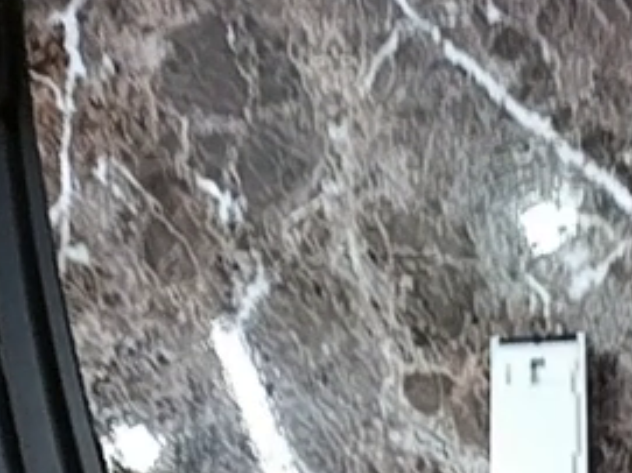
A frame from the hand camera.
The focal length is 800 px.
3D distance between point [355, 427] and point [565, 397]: 77 millimetres
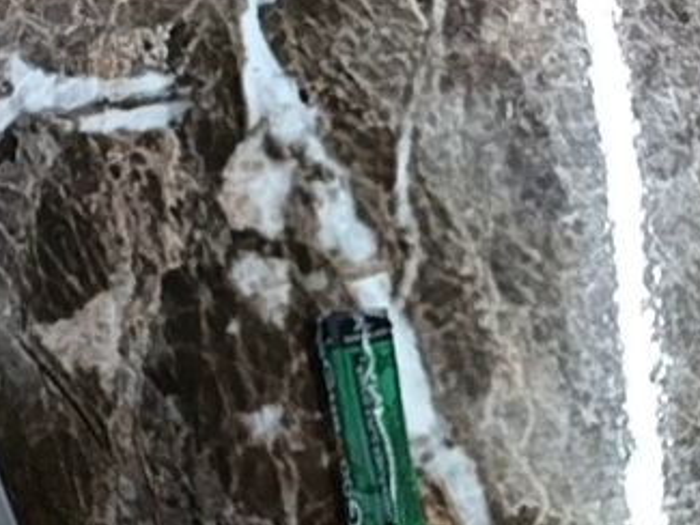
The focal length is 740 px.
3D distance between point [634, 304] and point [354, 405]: 43 millimetres
